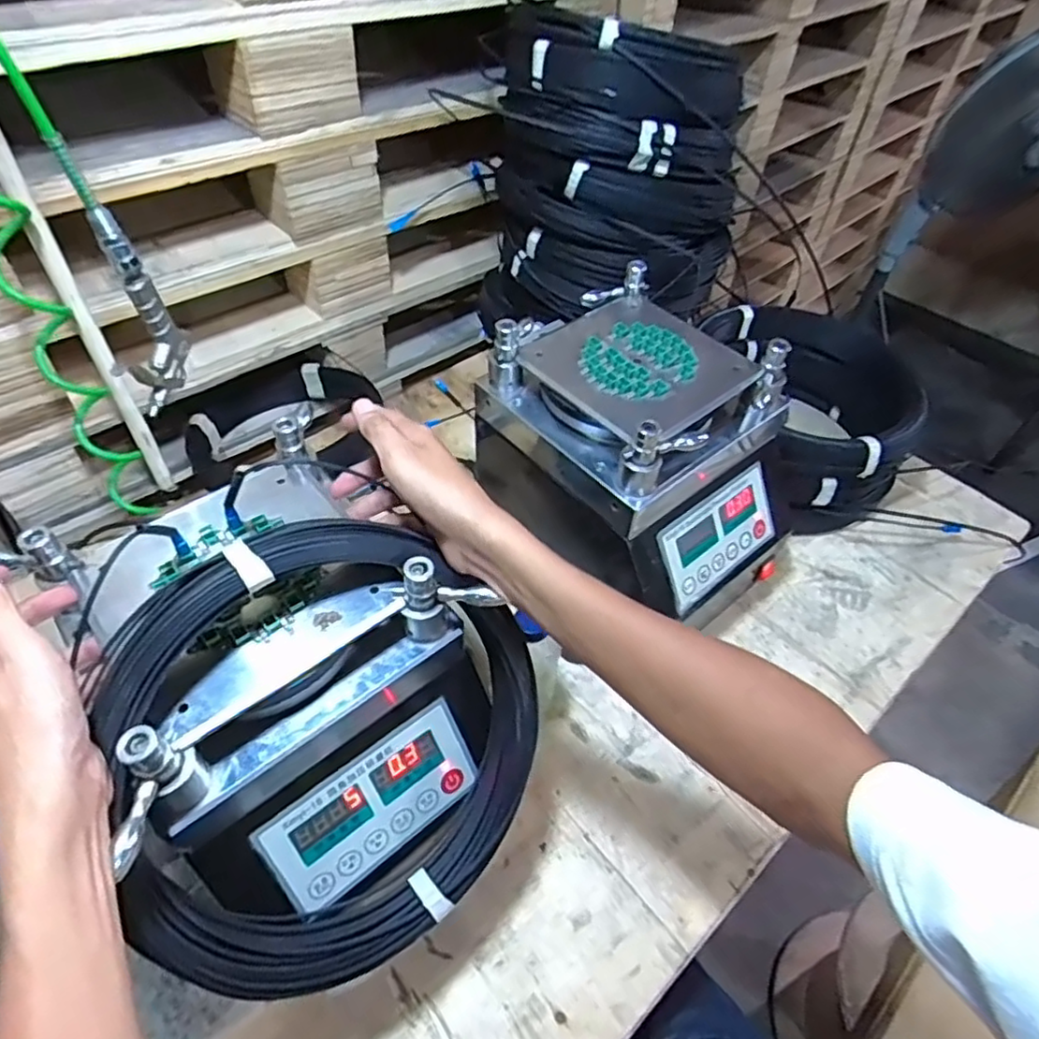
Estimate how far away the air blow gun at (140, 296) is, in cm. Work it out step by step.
Edges: (101, 204), (158, 413)
True span ≈ 19.6 cm
Span in the image = √((158 − 101)² + (413 − 204)²) = 217 px
Focal length ≈ 650 px
Depth = focal length × true span ÷ span in the image = 650 × 19.6 ÷ 217 = 58.7 cm
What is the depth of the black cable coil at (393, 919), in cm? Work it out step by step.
Edges: (322, 520), (319, 992)
True span ≈ 30.8 cm
Span in the image = √((322 − 319)² + (992 − 520)²) = 472 px
Depth = focal length × true span ÷ span in the image = 650 × 30.8 ÷ 472 = 42.4 cm
